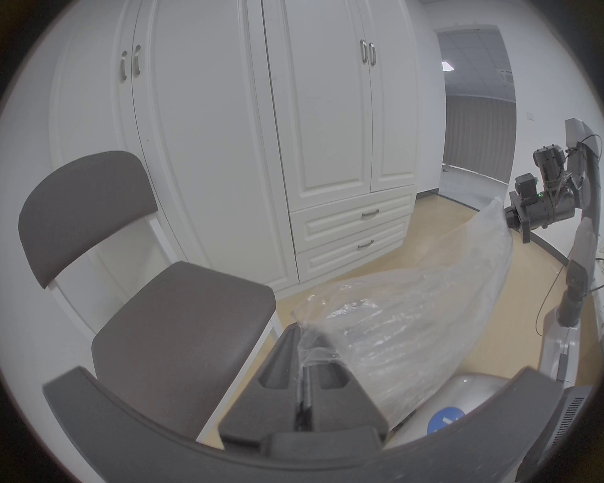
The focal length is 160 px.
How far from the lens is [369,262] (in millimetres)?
967

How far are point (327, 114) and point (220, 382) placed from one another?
717 mm

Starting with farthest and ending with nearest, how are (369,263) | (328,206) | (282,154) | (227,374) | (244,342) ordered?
(369,263) → (328,206) → (282,154) → (244,342) → (227,374)

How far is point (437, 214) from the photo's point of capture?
1405 mm

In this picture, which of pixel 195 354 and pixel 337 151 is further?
pixel 337 151

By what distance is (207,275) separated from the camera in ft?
1.160

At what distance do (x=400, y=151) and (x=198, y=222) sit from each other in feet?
3.029

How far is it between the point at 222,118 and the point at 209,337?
1.718 ft

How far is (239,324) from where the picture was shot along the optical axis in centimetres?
23.8

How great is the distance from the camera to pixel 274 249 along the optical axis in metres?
0.636

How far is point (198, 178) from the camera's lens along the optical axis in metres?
0.410

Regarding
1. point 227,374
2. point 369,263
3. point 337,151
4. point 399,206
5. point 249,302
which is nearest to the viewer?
point 227,374

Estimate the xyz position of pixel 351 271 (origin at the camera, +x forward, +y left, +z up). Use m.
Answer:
(0.920, -0.287, -0.169)

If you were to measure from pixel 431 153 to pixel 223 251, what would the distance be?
2.428 m

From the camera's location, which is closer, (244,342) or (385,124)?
(244,342)

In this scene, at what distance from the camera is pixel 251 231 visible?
0.563 metres

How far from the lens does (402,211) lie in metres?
0.858

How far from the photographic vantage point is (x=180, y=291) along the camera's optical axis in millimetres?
310

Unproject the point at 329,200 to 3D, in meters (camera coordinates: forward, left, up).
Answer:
(0.631, -0.108, 0.166)

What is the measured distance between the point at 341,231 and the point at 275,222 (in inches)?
12.51

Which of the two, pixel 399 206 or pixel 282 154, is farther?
pixel 399 206

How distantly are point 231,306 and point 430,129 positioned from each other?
8.013 feet

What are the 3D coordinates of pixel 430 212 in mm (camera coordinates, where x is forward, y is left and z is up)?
(1472, -1393, 330)
